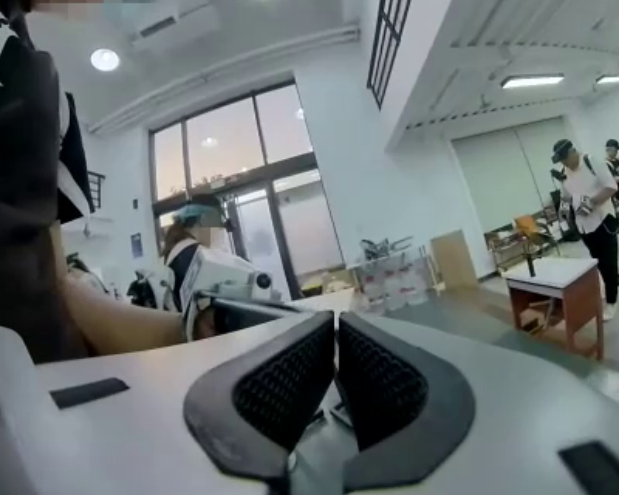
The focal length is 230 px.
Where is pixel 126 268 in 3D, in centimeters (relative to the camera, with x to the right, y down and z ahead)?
(-361.5, 54.3, 416.1)

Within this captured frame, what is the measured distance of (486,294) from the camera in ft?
8.24

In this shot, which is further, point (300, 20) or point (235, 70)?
point (235, 70)

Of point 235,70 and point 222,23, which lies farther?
point 235,70

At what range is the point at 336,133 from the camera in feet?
11.73

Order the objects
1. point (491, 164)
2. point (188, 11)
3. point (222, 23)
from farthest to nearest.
point (491, 164), point (222, 23), point (188, 11)

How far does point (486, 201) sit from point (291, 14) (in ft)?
15.57

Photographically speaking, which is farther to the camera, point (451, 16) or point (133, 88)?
point (133, 88)

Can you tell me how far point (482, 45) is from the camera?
56.17 inches

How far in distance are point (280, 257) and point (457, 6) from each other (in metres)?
3.89

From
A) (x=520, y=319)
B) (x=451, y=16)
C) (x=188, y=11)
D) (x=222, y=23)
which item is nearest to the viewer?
(x=451, y=16)

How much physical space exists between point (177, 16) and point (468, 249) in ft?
18.79

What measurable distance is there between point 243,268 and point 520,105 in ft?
18.88

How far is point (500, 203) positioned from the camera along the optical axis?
131.98 inches

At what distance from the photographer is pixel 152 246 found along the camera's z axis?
4141 mm

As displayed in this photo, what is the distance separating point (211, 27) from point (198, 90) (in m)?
1.25

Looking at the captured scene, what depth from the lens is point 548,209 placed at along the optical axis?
126.35 inches

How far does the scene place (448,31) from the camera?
108.1cm

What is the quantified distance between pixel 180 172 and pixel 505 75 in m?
5.72

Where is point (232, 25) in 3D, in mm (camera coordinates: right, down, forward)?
(-1420, -3590, 2780)

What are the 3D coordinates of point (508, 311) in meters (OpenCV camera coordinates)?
(1.859, 0.706, 1.808)

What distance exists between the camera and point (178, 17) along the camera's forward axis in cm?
215.6

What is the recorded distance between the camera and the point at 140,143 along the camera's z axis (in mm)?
4019
